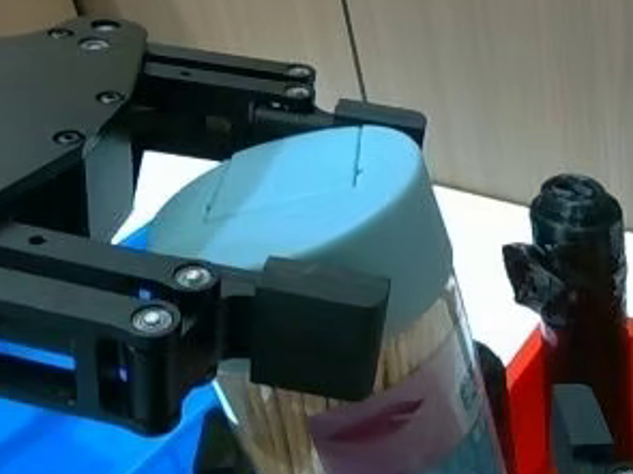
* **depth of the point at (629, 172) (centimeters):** 57.1
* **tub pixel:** (423, 470)
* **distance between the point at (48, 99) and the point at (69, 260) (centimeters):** 4.4
